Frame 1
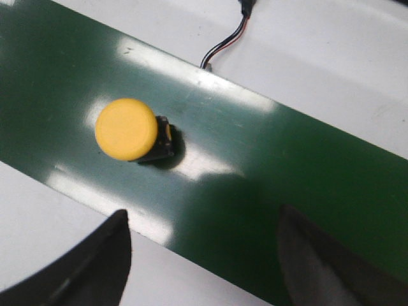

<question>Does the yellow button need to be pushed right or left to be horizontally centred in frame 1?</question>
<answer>right</answer>
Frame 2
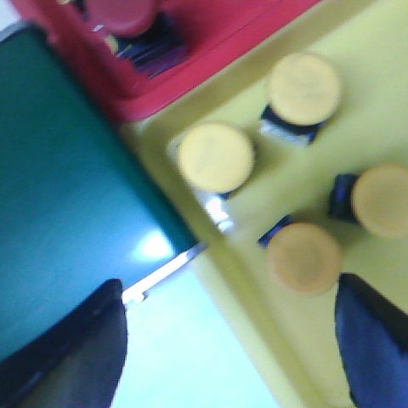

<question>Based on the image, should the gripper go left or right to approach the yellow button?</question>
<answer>right</answer>
